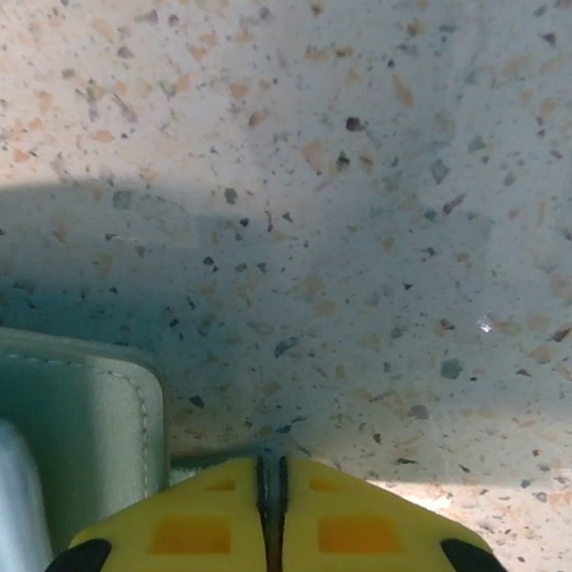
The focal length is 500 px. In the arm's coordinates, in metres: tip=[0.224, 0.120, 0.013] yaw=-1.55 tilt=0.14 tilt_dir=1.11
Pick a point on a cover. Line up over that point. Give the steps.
Cover: at (75, 412)
Going straight down, the gripper lands at: (277, 463)
Gap right in the image ~ -0.035 m
Gap up in the image ~ 0.016 m
Image right, in the arm's axes = (cos(yaw), sin(yaw)) = (cos(-1.55), sin(-1.55)) = (0.021, -1.000)
Image up, in the arm's axes = (-sin(yaw), cos(yaw)) = (1.000, 0.021)
Move = gap right * image right + gap up * image up = -0.035 * (0.021, -1.000) + 0.016 * (1.000, 0.021) = (0.015, 0.035) m
Target = tip + move = (0.224, 0.120) + (0.015, 0.035) = (0.239, 0.155) m
Distance to move = sqrt(0.015**2 + 0.035**2) = 0.038 m
Already lined up (within 0.02 m)? 0.038 >= 0.02, so no
